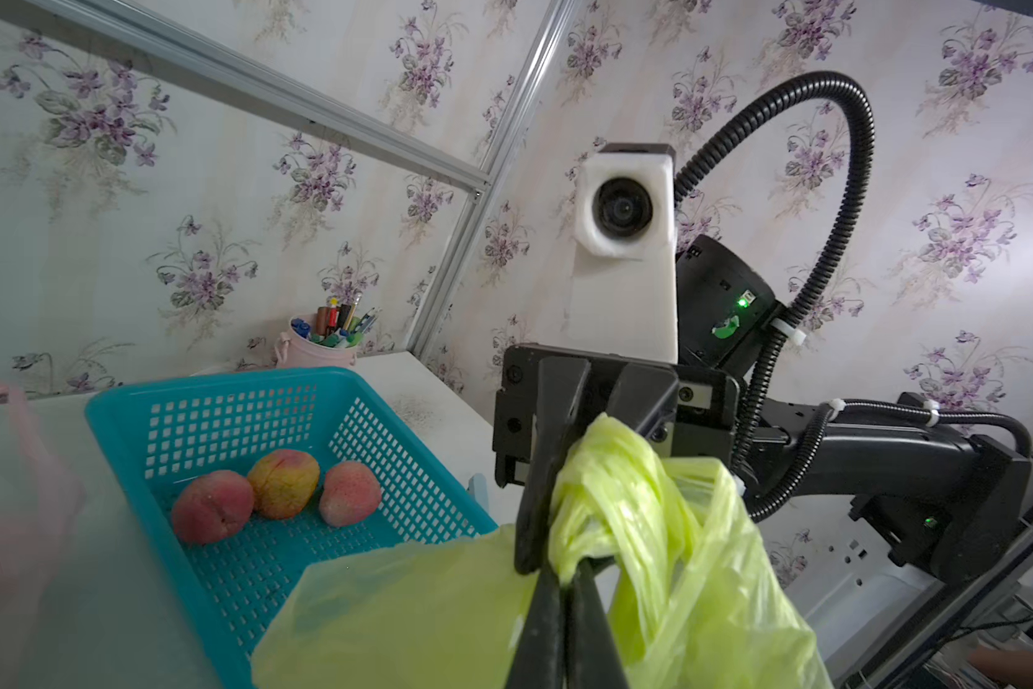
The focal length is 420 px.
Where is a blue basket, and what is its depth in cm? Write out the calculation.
Position in the image: (179, 429)
Endpoints: (162, 561), (381, 398)
Apparent size = √((381 - 162)² + (561 - 398)²) = 273 px
Physical size ≈ 27.4 cm
Depth = focal length · physical size / apparent size = 420 · 27.4 / 273 = 42.2 cm
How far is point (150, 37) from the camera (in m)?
0.38
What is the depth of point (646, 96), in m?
0.77
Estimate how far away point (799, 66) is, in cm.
67.3
